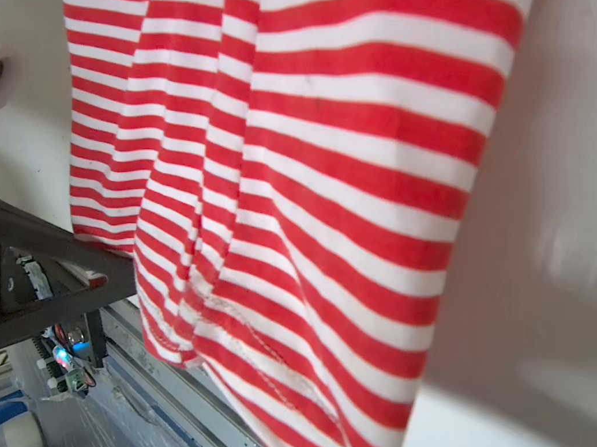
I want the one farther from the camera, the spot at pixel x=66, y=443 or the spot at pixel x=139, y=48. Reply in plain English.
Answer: For the spot at pixel x=66, y=443 versus the spot at pixel x=139, y=48, the deeper object is the spot at pixel x=66, y=443.
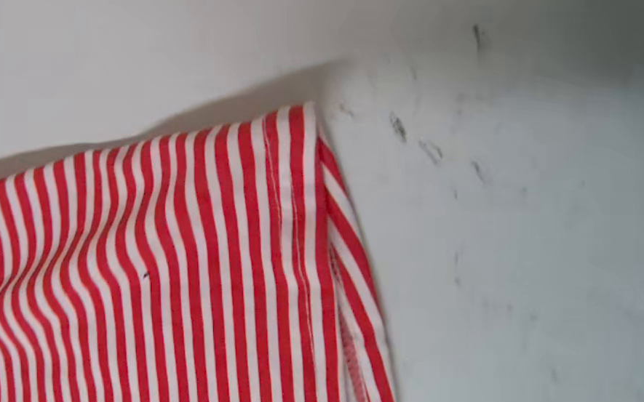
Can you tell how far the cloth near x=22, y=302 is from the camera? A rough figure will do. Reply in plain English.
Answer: From the lens, the cloth near x=22, y=302 is about 20 centimetres away.
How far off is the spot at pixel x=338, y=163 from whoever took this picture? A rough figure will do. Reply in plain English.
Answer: The distance from the camera to the spot at pixel x=338, y=163 is 19 centimetres.
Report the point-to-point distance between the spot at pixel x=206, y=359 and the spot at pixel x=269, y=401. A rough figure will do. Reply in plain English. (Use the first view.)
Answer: The direct distance between the spot at pixel x=206, y=359 and the spot at pixel x=269, y=401 works out to 4 centimetres.
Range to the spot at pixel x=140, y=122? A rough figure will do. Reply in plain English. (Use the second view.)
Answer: The distance from the camera to the spot at pixel x=140, y=122 is 20 centimetres.
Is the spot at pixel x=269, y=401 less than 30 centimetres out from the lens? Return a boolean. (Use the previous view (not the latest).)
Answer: True
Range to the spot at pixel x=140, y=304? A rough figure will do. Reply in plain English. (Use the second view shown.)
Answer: The camera is separated from the spot at pixel x=140, y=304 by 20 centimetres.
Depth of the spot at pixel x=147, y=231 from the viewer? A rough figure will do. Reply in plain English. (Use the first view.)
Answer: The spot at pixel x=147, y=231 sits 19 centimetres from the camera.
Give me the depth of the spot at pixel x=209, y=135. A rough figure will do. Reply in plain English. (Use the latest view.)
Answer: Relative to the camera, the spot at pixel x=209, y=135 sits at a depth of 19 centimetres.
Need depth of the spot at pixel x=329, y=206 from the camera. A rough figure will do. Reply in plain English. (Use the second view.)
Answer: The distance between the lens and the spot at pixel x=329, y=206 is 19 centimetres.
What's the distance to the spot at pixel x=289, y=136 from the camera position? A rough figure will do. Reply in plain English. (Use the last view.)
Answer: The spot at pixel x=289, y=136 appears at a camera distance of 18 centimetres.
